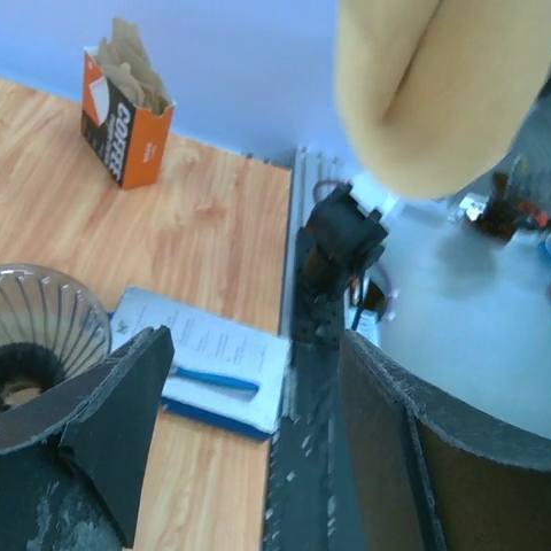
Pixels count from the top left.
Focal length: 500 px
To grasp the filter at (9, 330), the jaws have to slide left.
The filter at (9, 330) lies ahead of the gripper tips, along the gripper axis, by 103 mm.
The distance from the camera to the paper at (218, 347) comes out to 526 mm.
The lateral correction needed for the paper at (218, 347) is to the left.
